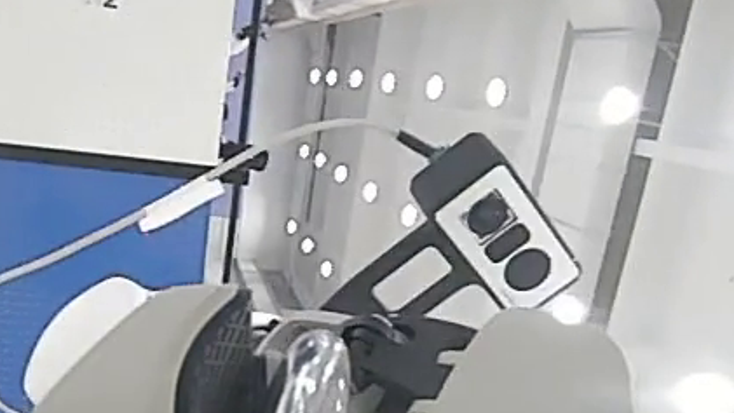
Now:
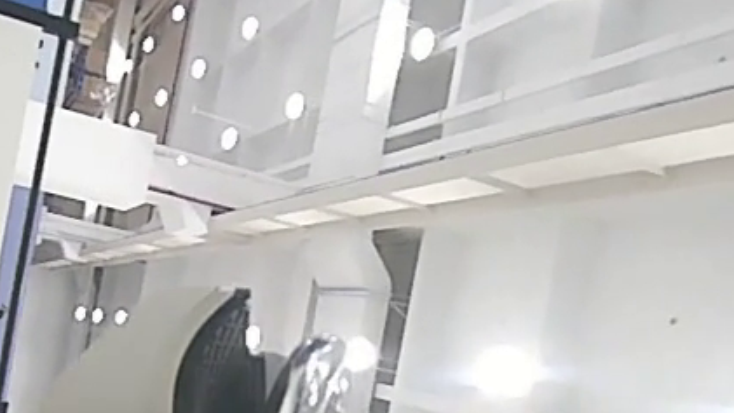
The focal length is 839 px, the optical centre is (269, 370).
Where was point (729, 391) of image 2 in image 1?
out of view
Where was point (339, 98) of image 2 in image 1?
out of view
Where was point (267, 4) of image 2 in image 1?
out of view
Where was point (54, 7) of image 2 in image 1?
out of view
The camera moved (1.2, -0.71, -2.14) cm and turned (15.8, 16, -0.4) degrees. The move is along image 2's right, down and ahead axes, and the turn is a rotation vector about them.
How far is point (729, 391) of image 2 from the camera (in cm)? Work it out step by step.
Same point in image 1: out of view, so can't triangulate
Depth by eye ≈ 466.9 cm
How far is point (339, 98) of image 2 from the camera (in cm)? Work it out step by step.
Same point in image 1: out of view, so can't triangulate
Depth by eye ≈ 650.4 cm
